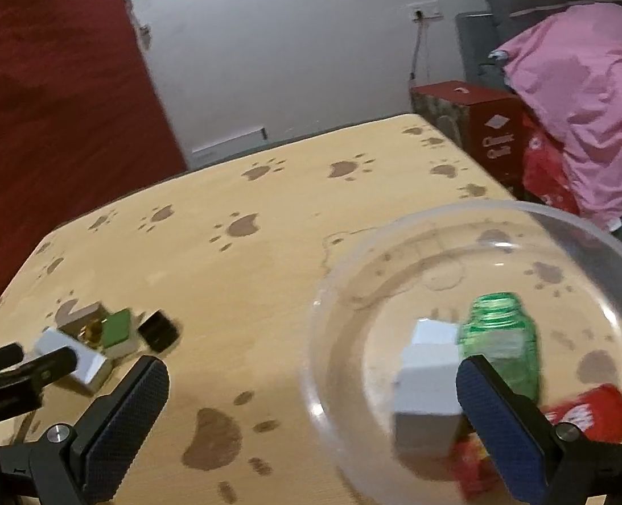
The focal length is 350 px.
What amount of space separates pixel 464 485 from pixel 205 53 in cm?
181.6

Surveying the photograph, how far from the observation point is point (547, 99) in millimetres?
1005

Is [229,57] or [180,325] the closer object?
[180,325]

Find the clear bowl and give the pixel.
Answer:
[613, 249]

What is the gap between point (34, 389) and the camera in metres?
0.143

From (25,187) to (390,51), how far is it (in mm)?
1620

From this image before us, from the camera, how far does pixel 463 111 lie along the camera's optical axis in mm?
1175

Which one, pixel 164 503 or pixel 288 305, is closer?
pixel 164 503

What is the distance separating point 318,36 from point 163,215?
141.6cm

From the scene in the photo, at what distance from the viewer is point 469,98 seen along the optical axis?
121.7 centimetres

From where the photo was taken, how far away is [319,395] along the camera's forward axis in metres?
0.165

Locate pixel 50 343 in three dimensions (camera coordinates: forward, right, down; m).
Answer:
(0.252, -0.242, 0.083)

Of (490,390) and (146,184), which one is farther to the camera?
(146,184)

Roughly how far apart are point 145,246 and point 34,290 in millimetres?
232

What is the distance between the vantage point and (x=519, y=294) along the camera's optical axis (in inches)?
8.31

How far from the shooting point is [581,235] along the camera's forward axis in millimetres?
199

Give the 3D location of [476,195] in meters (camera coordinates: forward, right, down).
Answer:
(0.313, 0.161, -0.055)

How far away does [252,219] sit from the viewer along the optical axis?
0.384 metres
